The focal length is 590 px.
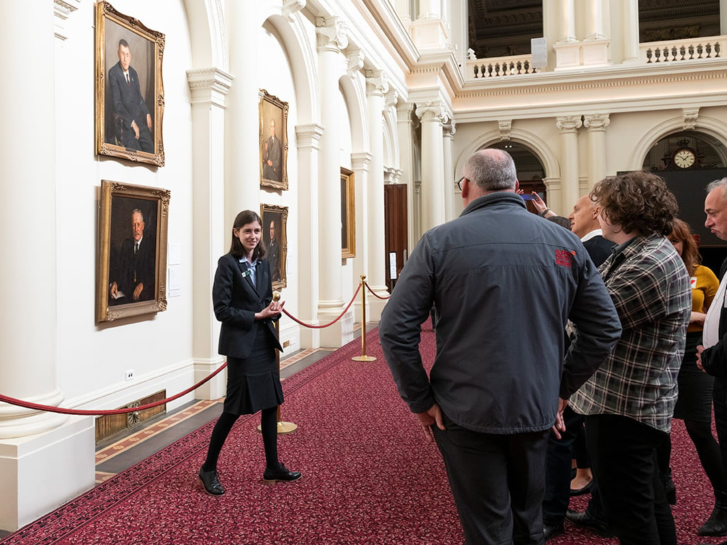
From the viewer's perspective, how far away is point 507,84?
712 inches

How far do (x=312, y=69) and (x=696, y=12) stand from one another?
824 inches

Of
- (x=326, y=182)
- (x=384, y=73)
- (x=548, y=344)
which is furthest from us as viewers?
(x=384, y=73)

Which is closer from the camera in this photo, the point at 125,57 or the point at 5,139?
the point at 5,139

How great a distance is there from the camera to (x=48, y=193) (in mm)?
3632

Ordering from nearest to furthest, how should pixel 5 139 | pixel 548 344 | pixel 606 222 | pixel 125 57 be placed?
pixel 548 344 → pixel 606 222 → pixel 5 139 → pixel 125 57

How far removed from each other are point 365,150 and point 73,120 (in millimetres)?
7792

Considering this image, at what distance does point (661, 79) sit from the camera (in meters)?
17.0

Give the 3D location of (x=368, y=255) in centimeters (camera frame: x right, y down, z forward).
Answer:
(10, -38, 1284)

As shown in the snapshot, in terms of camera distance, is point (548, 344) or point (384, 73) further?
point (384, 73)

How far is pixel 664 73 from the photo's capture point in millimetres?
16908

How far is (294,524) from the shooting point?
11.2 ft

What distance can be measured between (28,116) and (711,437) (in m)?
4.33

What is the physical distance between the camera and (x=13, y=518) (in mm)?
3316

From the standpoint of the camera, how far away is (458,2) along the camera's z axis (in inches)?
749

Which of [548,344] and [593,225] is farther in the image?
[593,225]

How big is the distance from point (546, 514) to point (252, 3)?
6.16 m

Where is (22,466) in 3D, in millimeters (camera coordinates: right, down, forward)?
(-1928, 1101, 3370)

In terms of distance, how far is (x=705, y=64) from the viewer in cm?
1647

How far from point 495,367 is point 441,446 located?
39 cm

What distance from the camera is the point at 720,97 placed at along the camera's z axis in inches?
656

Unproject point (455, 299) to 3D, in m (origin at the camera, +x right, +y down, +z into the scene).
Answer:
(0.32, 0.09, 2.02)

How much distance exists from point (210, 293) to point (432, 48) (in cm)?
1114
